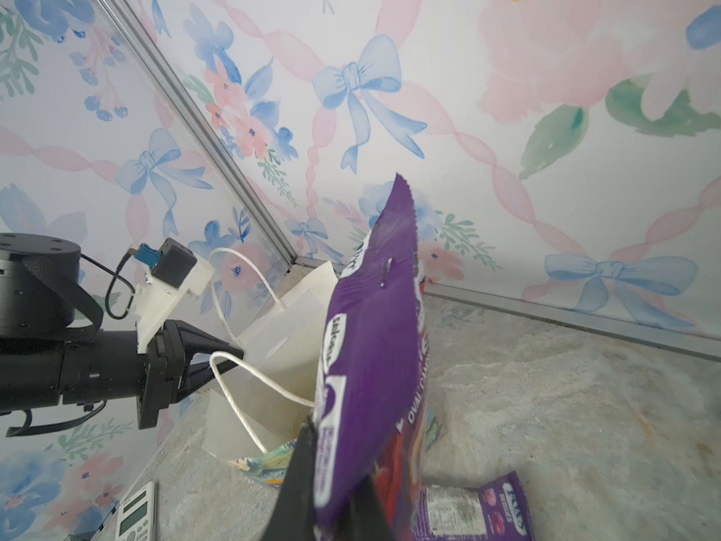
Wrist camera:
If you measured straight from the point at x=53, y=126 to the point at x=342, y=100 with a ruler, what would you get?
~19 in
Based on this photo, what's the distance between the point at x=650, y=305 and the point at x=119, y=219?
~34 in
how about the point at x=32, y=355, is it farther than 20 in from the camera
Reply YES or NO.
NO
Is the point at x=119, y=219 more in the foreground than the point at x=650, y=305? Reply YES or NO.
NO
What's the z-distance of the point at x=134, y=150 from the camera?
~22 in
